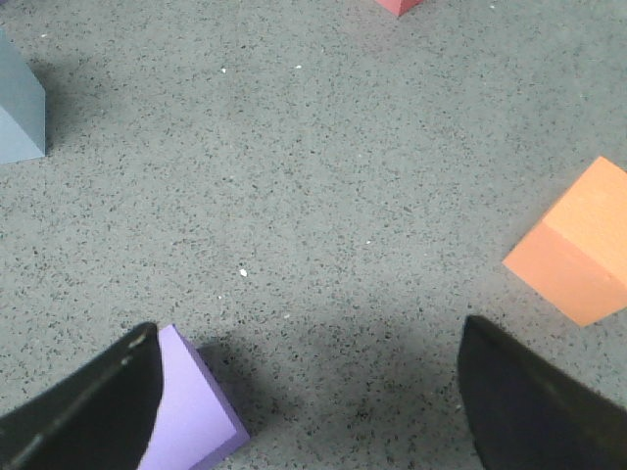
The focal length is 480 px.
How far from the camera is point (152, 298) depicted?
0.978ft

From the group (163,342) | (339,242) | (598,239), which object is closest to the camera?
(163,342)

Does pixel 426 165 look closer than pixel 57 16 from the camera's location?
Yes

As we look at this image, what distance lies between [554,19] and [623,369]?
0.287m

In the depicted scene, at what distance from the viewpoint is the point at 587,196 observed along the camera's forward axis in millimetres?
263

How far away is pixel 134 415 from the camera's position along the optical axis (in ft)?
0.305

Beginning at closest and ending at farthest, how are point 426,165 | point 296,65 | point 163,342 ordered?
point 163,342 < point 426,165 < point 296,65

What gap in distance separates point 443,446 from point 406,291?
0.089 m

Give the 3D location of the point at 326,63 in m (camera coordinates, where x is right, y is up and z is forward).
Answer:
(0.013, 0.127, 0.384)

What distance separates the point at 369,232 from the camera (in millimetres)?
321

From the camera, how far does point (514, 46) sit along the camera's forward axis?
395mm

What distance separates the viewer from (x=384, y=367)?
0.283 meters

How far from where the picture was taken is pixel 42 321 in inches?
11.45

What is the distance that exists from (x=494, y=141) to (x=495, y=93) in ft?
0.148

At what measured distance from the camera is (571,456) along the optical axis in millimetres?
72

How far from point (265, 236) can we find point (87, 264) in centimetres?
11.3

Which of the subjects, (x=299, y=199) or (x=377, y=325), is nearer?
(x=377, y=325)

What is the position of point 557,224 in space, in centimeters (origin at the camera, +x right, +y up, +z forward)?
(13.1, -0.1, 25.7)

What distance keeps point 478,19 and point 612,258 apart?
24.8cm

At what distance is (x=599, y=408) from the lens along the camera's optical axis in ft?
0.240

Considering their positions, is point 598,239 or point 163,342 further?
point 598,239

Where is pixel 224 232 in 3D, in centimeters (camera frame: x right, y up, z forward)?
(-5.7, -0.6, 31.8)

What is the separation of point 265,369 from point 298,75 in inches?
8.76
